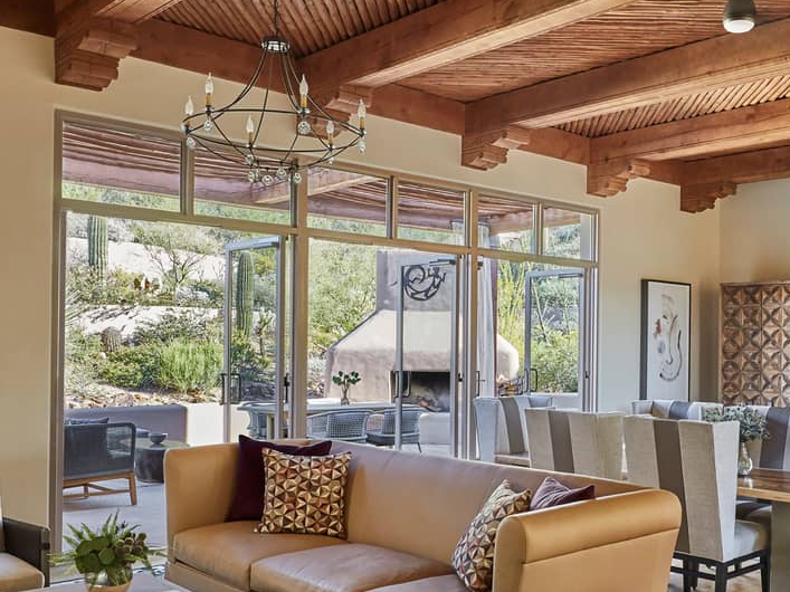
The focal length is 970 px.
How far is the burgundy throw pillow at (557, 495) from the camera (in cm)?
336.9
